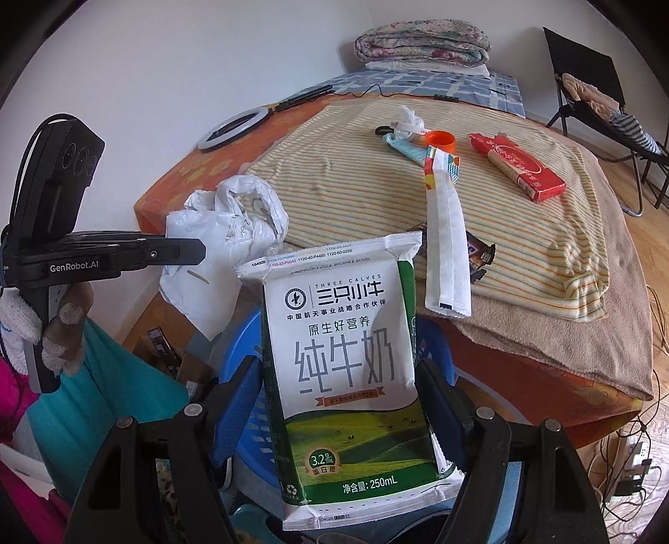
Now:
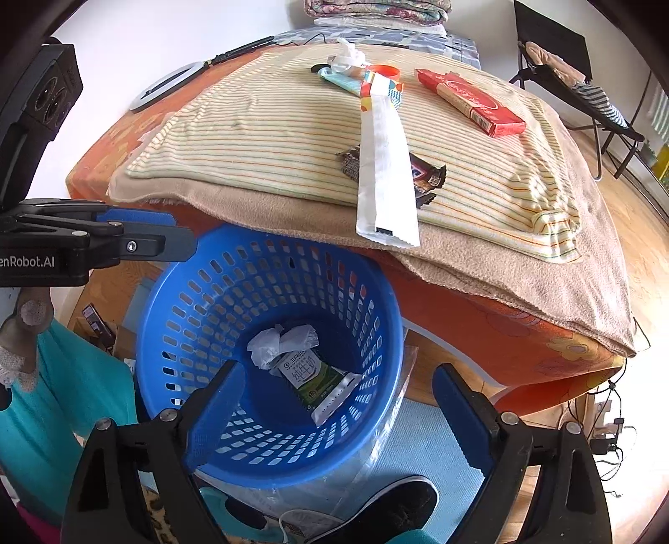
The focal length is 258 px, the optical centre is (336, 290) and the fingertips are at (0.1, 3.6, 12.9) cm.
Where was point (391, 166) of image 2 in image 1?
[452, 248]
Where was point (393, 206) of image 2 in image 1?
[453, 285]
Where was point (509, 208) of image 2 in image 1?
[546, 275]
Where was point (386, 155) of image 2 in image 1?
[448, 237]
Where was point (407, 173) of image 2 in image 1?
[464, 252]
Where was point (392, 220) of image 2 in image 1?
[452, 297]
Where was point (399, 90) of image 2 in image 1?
[456, 164]
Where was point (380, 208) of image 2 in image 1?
[443, 287]
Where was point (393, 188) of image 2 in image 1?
[453, 269]
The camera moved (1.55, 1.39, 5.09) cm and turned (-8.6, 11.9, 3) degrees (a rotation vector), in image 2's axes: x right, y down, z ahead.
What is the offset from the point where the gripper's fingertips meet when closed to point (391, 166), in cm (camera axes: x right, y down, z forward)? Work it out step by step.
Same point in image 1: (452, 248)
Lens distortion: too large to triangulate
Estimated depth: about 15.8 cm
Right of the camera: about 3.7 cm
Down from the camera: about -8.5 cm
Offset = (right, down, depth) - fingertips = (3.7, -8.5, 15.8) - (0.1, 3.6, 12.9) = (3.6, -12.1, 2.9) cm
Between the fingers? no
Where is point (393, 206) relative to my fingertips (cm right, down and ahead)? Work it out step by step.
Same point in image 1: (453, 285)
Lens distortion: too large to triangulate
Estimated depth: about 14.7 cm
Right of the camera: about 3.4 cm
Down from the camera: about -5.0 cm
Offset = (right, down, depth) - fingertips = (3.4, -5.0, 14.7) - (0.1, 3.6, 12.9) = (3.3, -8.6, 1.8) cm
Between the fingers? no
